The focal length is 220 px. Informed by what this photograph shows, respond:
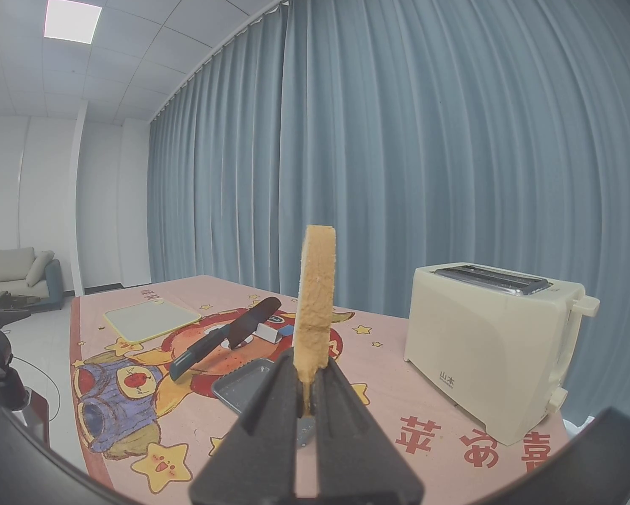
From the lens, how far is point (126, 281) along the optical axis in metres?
2.905

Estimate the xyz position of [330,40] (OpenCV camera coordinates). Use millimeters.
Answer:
(103, -1266, 981)

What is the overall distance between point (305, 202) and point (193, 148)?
1.581 m

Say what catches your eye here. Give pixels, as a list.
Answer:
- pale sofa (20,263)

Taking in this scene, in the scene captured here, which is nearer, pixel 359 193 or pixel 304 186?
pixel 359 193

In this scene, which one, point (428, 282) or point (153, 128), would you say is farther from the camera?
point (153, 128)

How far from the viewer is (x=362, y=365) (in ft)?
1.114

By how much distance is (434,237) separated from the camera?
87.8 centimetres

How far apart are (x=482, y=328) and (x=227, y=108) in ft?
6.816

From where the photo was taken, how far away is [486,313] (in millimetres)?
196

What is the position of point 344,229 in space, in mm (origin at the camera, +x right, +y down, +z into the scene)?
(147, -116, 1108)

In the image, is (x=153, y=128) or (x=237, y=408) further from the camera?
(x=153, y=128)

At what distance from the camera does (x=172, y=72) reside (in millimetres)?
1802

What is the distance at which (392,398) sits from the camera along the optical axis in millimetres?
257

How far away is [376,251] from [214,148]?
163.0cm

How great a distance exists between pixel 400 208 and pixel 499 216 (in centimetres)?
42.3

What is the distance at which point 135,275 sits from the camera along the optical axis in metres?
2.998

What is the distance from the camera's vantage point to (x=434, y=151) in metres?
0.821
